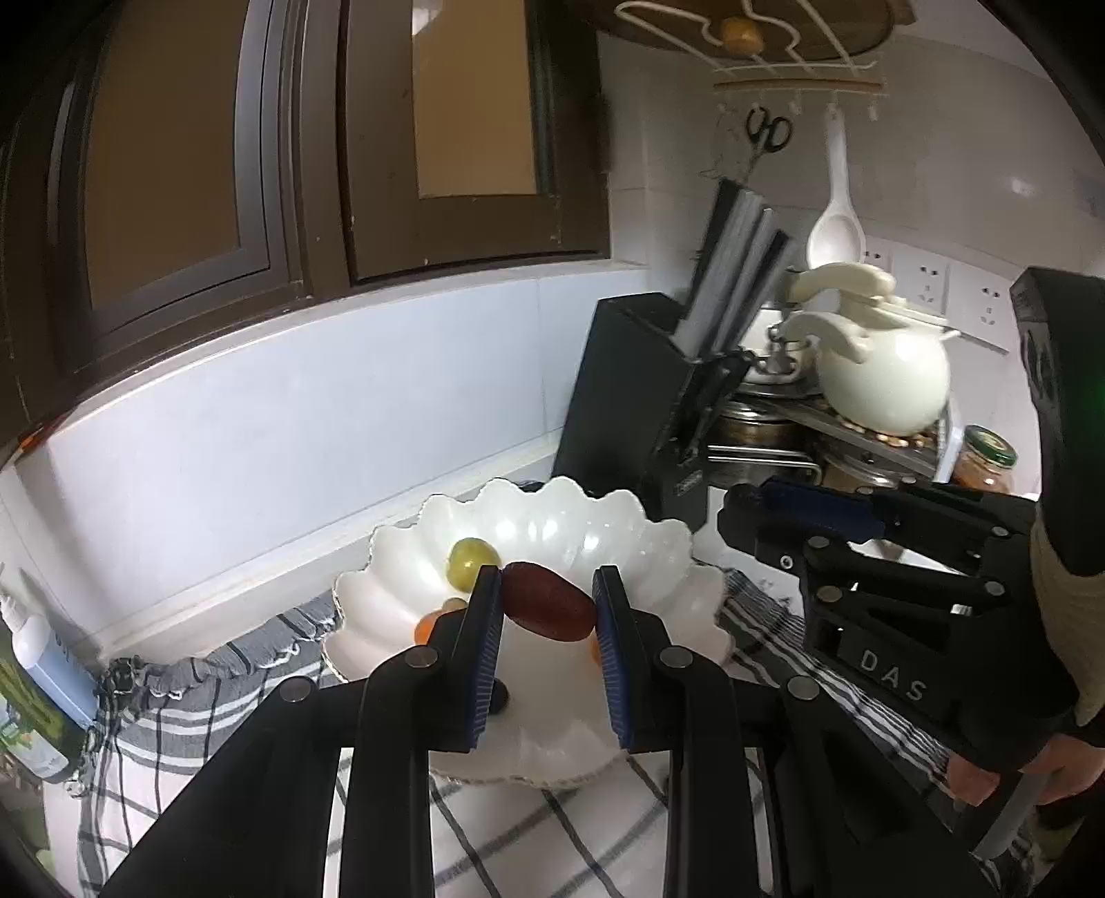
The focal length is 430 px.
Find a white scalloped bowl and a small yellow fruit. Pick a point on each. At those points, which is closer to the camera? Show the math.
White scalloped bowl: at (554, 737), depth ≈ 23.8 cm
Small yellow fruit: at (469, 553), depth ≈ 34.4 cm
Comparison: 23.8 < 34.4
Closer: white scalloped bowl
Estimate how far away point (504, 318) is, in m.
0.408
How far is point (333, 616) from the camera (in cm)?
33.4
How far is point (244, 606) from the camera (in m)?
0.311
